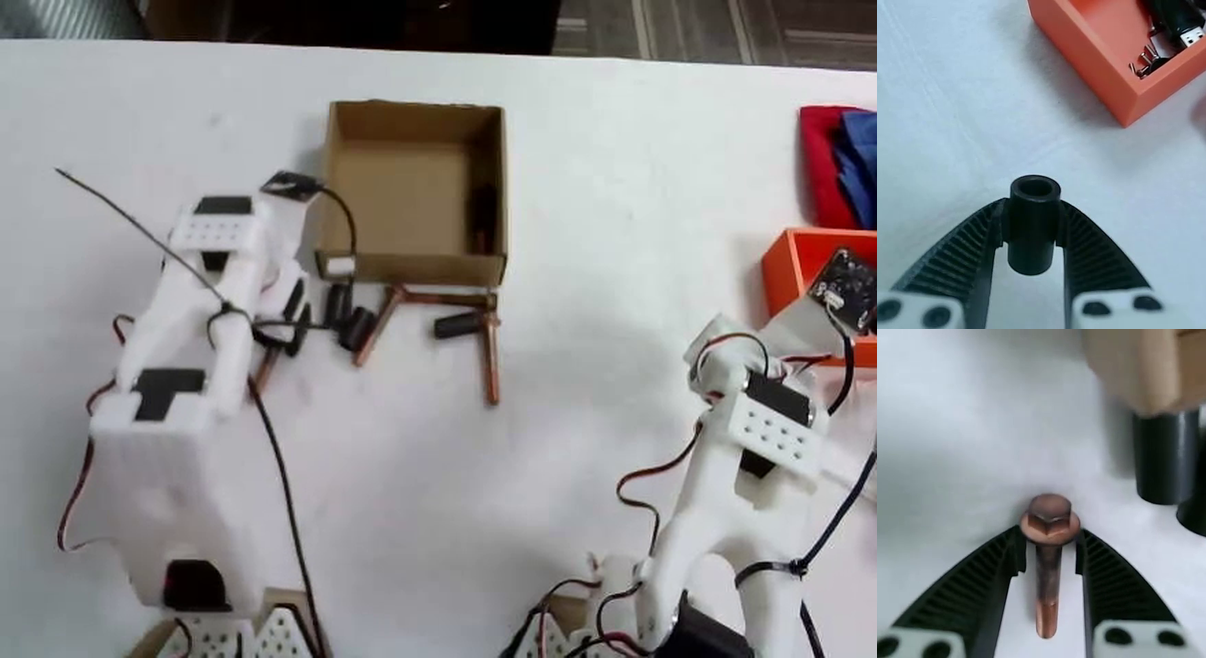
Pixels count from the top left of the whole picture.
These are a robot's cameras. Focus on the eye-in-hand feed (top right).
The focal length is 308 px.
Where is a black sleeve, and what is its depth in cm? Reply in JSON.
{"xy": [1035, 240], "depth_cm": 12.5}
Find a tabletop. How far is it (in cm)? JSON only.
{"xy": [919, 103], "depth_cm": 21.3}
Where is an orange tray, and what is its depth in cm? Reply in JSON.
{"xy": [1081, 65], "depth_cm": 18.5}
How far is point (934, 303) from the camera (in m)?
0.074
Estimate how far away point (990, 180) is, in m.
0.195
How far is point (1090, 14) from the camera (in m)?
0.204
